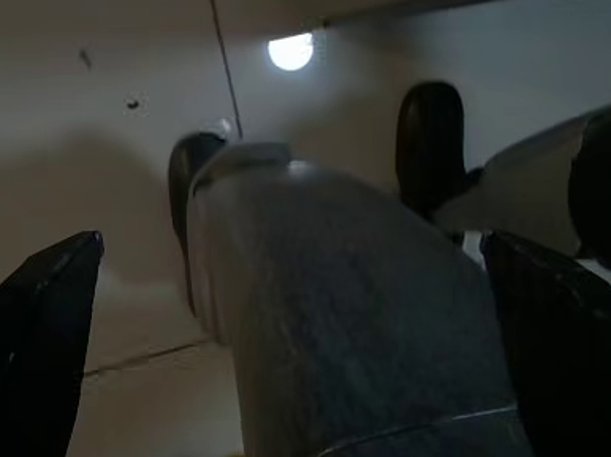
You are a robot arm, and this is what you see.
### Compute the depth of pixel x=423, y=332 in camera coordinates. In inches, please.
5.4in.

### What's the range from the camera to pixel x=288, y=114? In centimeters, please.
61.2cm.

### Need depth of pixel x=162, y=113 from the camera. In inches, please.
22.8in.

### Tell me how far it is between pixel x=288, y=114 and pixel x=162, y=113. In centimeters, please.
12.0cm.

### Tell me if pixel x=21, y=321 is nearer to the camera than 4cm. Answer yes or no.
No.

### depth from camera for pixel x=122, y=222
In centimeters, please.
59.1cm.

